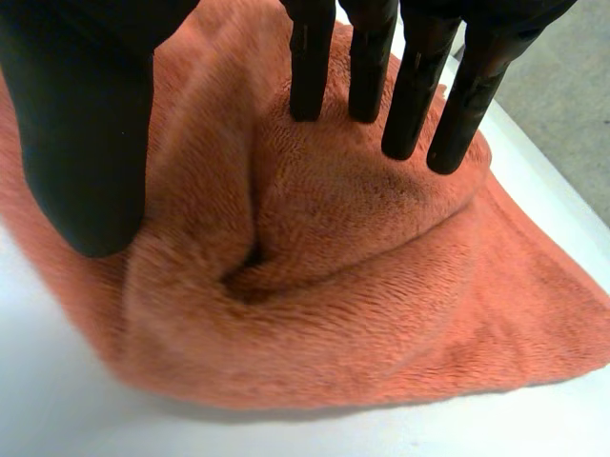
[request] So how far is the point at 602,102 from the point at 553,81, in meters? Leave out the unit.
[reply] 0.100
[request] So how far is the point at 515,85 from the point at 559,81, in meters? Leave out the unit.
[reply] 0.083
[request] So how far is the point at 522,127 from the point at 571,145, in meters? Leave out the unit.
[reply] 0.099
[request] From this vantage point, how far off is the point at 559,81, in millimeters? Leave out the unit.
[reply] 686
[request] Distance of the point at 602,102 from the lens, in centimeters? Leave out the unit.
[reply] 62.7
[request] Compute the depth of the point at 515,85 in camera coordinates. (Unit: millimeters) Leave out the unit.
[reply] 756
